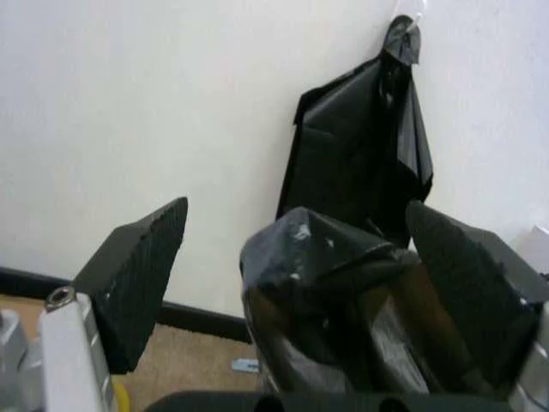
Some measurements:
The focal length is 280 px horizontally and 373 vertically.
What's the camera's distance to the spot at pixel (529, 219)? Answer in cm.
It's 67.9 cm away.
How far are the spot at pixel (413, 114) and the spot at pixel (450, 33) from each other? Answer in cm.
Estimated: 14.7 cm.
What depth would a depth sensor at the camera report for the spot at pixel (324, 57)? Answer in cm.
Its depth is about 50.2 cm.
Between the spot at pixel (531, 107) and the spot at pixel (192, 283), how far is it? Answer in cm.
Roughly 78.6 cm in a straight line.
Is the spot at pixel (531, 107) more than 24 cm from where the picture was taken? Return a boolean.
true
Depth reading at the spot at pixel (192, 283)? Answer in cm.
That's 62.9 cm.
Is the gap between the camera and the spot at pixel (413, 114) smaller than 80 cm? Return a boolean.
true
